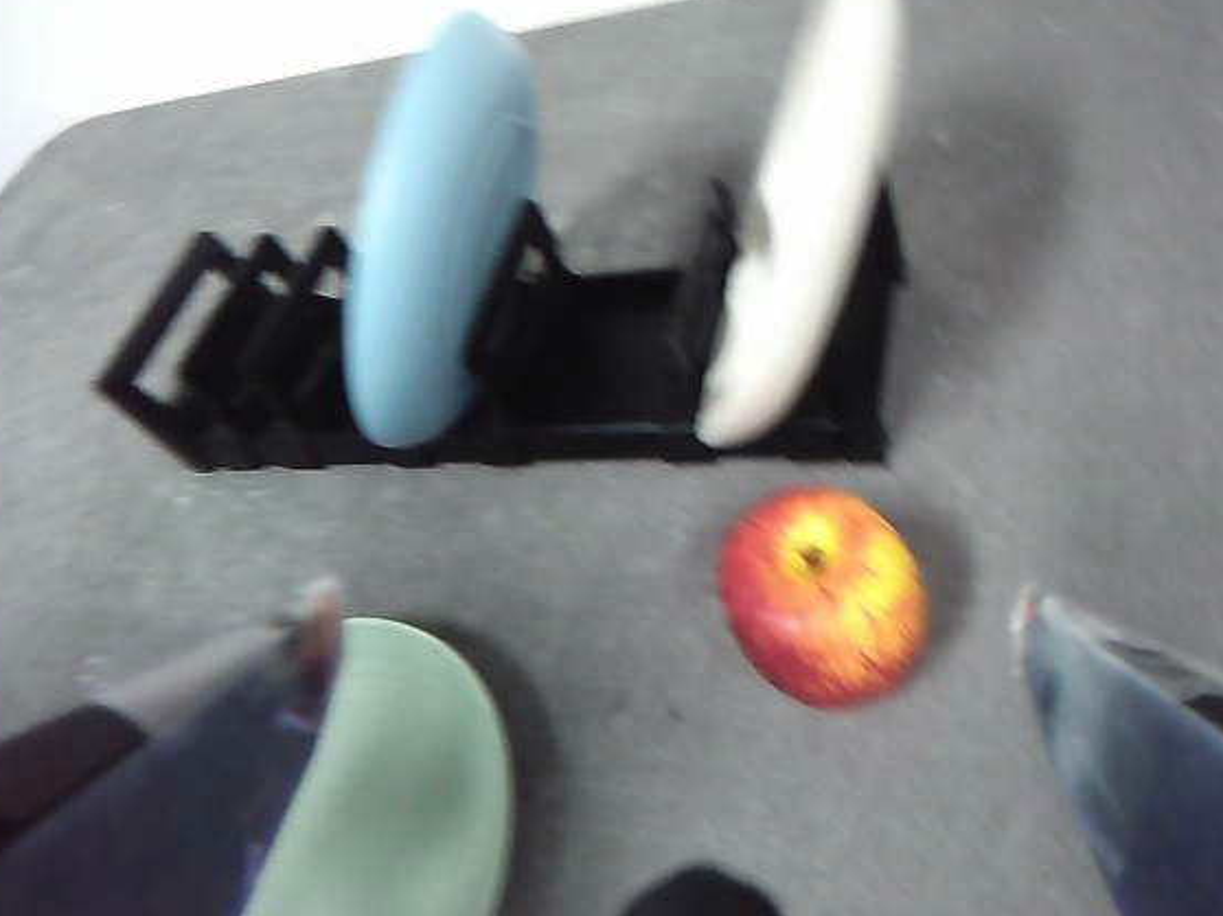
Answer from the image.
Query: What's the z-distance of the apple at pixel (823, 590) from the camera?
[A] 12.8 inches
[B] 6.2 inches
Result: [A]
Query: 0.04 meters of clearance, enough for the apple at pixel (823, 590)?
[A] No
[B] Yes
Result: [A]
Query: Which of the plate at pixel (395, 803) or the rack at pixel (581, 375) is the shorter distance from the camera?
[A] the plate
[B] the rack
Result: [A]
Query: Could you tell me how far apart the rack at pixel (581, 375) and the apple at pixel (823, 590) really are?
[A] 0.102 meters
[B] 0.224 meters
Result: [B]
